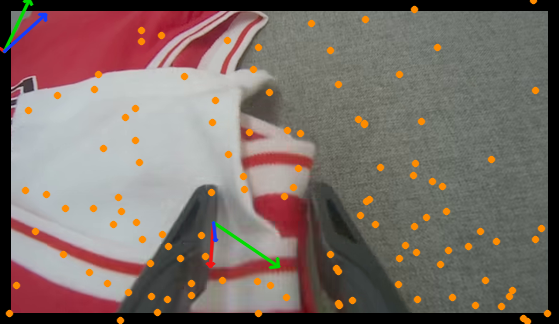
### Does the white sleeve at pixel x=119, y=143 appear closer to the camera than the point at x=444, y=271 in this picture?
No.

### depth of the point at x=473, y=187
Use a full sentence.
The distance between the lens and the point at x=473, y=187 is 122 millimetres.

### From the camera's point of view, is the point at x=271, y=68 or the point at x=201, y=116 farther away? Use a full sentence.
For the point at x=201, y=116 versus the point at x=271, y=68, the deeper object is the point at x=271, y=68.

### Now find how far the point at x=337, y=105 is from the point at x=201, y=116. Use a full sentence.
The actual distance between the point at x=201, y=116 and the point at x=337, y=105 is close to 60 millimetres.

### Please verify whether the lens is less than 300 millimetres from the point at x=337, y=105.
Yes.

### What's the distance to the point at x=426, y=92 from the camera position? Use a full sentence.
The point at x=426, y=92 has a depth from the camera of 147 millimetres.

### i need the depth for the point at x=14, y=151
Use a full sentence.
The camera is separated from the point at x=14, y=151 by 158 millimetres.

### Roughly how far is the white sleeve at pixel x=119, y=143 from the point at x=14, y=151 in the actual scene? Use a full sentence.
Measured in 3D, the distance from the white sleeve at pixel x=119, y=143 to the point at x=14, y=151 is 68 millimetres.

